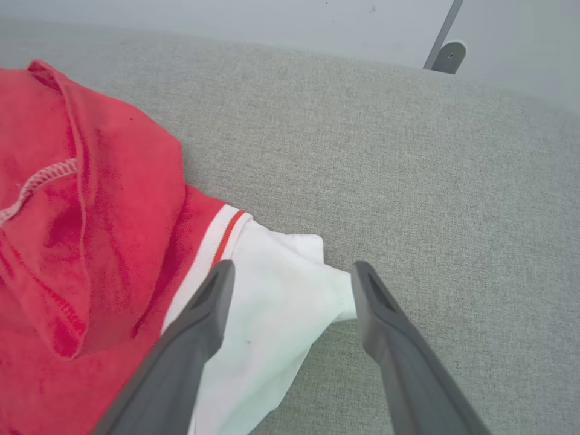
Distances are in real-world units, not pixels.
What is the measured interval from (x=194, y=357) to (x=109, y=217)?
89mm

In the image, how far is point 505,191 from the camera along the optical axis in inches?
8.90

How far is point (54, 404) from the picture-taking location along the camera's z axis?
5.25 inches

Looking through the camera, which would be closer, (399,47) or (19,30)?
(19,30)

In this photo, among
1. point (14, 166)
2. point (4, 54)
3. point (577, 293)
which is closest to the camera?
point (14, 166)

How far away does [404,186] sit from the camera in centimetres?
21.5

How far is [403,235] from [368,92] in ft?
0.45

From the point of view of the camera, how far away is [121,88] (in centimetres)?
23.9

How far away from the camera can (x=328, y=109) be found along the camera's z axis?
243mm

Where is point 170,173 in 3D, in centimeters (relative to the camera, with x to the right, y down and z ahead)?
(-6.6, -2.4, 16.3)

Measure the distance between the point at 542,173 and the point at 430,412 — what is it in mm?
266

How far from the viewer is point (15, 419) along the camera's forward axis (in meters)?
0.13

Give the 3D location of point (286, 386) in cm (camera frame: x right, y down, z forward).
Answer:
(-0.2, 8.6, 15.2)

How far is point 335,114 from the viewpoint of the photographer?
0.24 meters

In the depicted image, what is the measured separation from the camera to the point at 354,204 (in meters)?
0.20

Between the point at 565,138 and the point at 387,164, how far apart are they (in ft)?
0.63

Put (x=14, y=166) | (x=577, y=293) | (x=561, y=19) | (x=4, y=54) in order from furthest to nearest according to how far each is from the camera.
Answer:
(x=561, y=19), (x=4, y=54), (x=577, y=293), (x=14, y=166)

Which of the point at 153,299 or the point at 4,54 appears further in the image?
the point at 4,54

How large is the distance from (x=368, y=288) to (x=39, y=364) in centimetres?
15.9

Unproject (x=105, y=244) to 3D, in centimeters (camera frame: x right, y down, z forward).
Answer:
(-8.0, 1.2, 12.8)

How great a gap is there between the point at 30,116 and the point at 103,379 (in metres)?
0.13

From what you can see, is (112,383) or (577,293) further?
(577,293)

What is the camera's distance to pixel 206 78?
25.0cm
